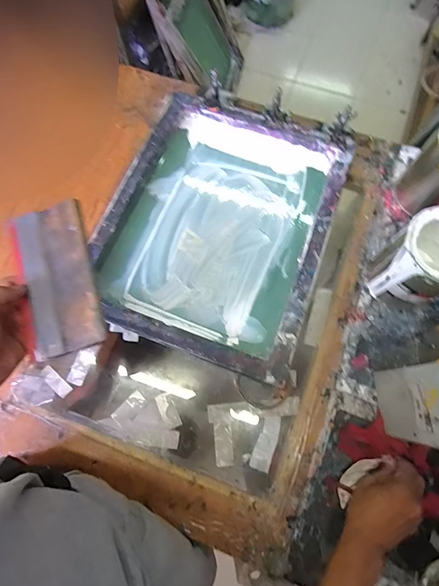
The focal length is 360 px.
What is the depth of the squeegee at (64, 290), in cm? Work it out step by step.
Edge pixels: (39, 210), (70, 353)
Real span ~ 17.0 cm
Apparent span = sqrt((70 - 39)**2 + (353 - 210)**2) = 146 px
Depth = focal length * real span / apparent span = 360 * 17.0 / 146 = 41.9 cm
